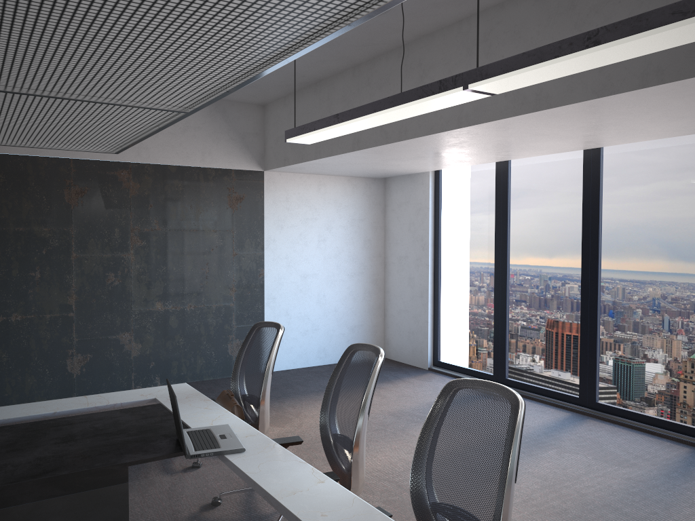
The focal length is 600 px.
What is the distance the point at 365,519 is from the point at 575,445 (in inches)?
138

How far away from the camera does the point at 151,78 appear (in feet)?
7.47

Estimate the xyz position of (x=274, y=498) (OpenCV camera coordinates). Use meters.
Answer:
(-0.27, 0.88, 2.22)

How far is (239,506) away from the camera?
2.16 meters

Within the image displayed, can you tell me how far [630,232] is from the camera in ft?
18.0

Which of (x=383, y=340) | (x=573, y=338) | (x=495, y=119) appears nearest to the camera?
(x=495, y=119)

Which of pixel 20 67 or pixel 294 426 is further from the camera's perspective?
pixel 294 426

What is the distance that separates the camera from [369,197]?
8393 mm

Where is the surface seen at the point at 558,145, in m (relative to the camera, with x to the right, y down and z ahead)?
(1.88, -1.03, 5.38)

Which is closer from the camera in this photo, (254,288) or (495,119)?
(495,119)

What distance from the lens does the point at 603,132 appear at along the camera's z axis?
4.71m

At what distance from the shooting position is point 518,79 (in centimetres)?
279

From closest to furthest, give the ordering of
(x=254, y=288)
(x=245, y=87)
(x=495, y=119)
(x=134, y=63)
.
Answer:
1. (x=134, y=63)
2. (x=495, y=119)
3. (x=245, y=87)
4. (x=254, y=288)

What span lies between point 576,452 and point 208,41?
434cm

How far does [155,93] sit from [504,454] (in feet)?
6.45

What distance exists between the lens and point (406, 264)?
8.14 metres

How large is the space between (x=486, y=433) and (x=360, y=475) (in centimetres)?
92

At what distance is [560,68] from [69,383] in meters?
5.83

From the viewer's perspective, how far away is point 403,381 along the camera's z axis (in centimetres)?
717

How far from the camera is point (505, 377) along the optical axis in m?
6.79

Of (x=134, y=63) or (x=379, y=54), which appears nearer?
(x=134, y=63)

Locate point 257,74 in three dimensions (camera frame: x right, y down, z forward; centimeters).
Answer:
(-32, -66, 214)

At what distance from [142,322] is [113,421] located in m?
3.80
